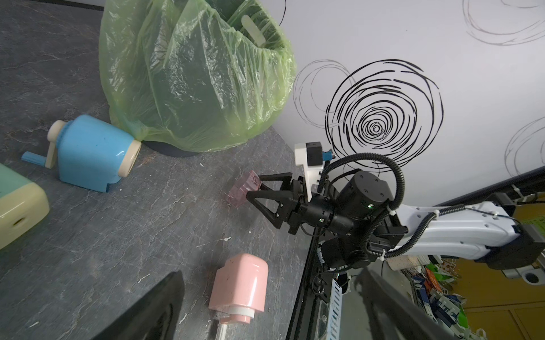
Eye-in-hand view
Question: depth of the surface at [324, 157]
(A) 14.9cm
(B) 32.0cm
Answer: B

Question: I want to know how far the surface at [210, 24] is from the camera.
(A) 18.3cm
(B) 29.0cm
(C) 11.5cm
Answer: A

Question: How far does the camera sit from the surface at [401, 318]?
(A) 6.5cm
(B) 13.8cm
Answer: A

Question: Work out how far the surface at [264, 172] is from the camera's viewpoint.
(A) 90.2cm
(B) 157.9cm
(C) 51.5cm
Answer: C

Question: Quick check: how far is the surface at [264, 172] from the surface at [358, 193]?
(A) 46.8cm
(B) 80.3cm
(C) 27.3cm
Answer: C

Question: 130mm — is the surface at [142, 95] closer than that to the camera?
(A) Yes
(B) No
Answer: B

